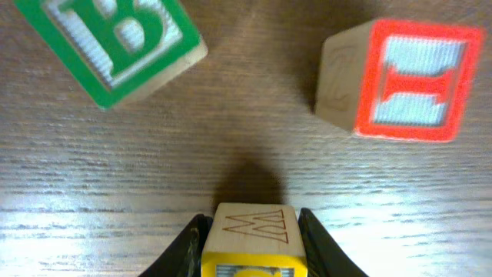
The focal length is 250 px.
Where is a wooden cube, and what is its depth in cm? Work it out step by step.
Pixel: (398, 64)
Edge pixels: (392, 138), (405, 20)
Apparent size = √((405 − 392)² + (138 − 20)²) = 119 px
Real size ≈ 3.0 cm
Depth = focal length × real size / apparent size = 250 × 3.0 / 119 = 6.3 cm
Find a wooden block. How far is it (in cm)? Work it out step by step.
Pixel: (254, 245)
Edge pixels: (207, 240), (301, 240)
Apparent size = 301 − 207 = 94 px
Real size ≈ 3.0 cm
Depth = focal length × real size / apparent size = 250 × 3.0 / 94 = 8.0 cm
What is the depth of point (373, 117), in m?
0.067
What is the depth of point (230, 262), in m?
0.074
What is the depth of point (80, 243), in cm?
10.1
